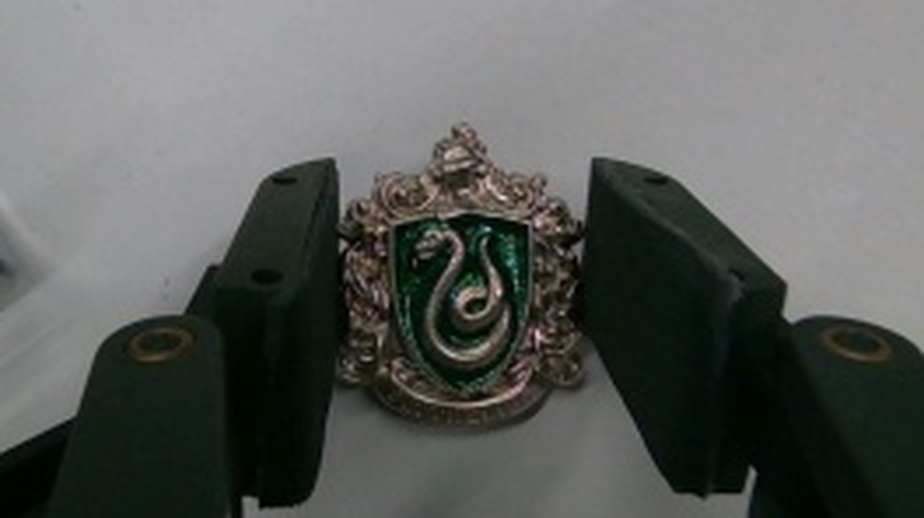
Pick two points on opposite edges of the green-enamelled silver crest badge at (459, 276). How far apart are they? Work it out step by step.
Physical span ≈ 2.9 cm
Endpoints: (344, 276), (575, 276)
Span in the image = 575 − 344 = 231 px
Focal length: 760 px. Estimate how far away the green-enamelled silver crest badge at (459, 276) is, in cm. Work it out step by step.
Depth = focal length × physical span ÷ span in the image = 760 × 2.9 ÷ 231 = 9.5 cm
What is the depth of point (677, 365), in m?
0.08
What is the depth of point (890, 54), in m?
0.13
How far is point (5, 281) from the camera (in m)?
0.11
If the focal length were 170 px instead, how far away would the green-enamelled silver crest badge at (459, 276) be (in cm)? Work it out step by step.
Depth = focal length × physical span ÷ span in the image = 170 × 2.9 ÷ 231 = 2.1 cm
